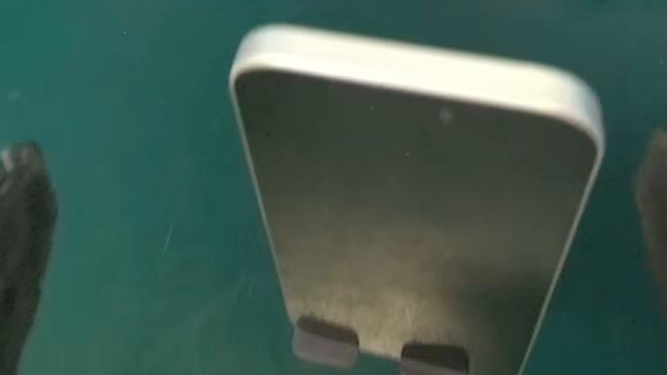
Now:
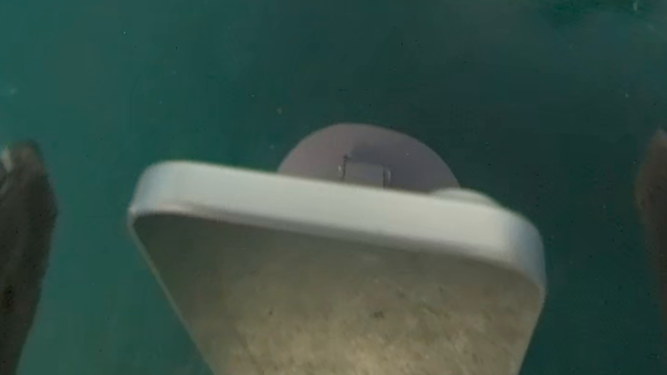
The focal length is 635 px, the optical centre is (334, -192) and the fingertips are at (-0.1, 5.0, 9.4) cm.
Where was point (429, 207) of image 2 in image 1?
[500, 75]
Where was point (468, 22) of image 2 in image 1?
out of view
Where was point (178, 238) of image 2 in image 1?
[273, 98]
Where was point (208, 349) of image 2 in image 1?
[279, 233]
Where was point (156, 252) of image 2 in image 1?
[249, 117]
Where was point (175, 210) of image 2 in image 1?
[275, 66]
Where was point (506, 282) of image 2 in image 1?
[568, 146]
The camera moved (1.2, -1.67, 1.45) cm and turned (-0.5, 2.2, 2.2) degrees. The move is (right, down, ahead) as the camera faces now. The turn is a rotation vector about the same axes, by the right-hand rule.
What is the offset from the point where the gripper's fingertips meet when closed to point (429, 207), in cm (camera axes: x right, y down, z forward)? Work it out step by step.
Match in image 1: (500, 75)
Lens distortion: small
Without the rotation = (500, 75) rotated by (0.5, -2.2, -2.2) degrees = (484, 60)
Parallax in y = 60 − 207 = -147 px
Pixels from centre = 60 − (-192) = 252 px
Depth = (focal length × move down − pixels from centre × move ahead) ÷ parallax = (635 × (-1.67) − 252 × 1.45) ÷ (-147) = (-1060.45 − 365.4) ÷ (-147) = -1425.85 ÷ (-147) = 9.7 cm
Right of the camera ≈ 1.4 cm
Down from the camera ≈ 5.7 cm
Offset = (right, down, depth) − fingertips = (1.4, 5.7, 9.7) − (-0.1, 5.0, 9.4) = (1.5, 0.7, 0.3) cm
Would closing now pinch that exact spot? yes
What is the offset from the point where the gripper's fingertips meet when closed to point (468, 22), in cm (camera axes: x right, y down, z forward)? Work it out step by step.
Match in image 1: out of view, so can't triangulate
Depth by eye ≈ 28.7 cm
Right of the camera ≈ 6.1 cm
Down from the camera ≈ 9.1 cm
Offset = (right, down, depth) − fingertips = (6.1, 9.1, 28.7) − (-0.1, 5.0, 9.4) = (6.2, 4.1, 19.3) cm
Would closing now pinch that exact spot? no
